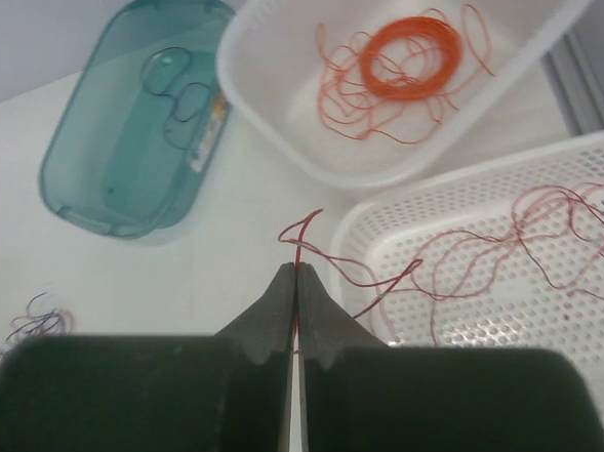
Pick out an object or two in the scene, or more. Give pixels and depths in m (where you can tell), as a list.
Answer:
- perforated tray (542, 309): 0.422 m
- red strand (300, 244)

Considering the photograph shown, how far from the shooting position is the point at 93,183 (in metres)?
0.640

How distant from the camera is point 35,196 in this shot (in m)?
0.695

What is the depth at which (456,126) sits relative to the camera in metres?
0.354

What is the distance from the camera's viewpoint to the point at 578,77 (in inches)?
19.63

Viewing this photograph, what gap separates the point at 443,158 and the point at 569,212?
0.148 metres

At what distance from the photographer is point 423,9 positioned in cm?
55.5

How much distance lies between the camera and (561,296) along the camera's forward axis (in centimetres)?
42.0

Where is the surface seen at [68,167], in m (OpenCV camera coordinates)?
(-0.361, -0.090, 0.609)

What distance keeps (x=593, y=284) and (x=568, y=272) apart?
0.080ft

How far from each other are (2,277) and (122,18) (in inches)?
18.67

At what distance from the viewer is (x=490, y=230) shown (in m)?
0.457

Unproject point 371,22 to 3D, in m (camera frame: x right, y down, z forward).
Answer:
(0.100, -0.293, 0.573)

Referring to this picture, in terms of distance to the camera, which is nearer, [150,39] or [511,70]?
[511,70]

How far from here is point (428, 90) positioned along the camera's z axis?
518mm

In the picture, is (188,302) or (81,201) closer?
(188,302)

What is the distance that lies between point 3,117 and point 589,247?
0.994 meters

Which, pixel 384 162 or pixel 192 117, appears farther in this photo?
pixel 192 117
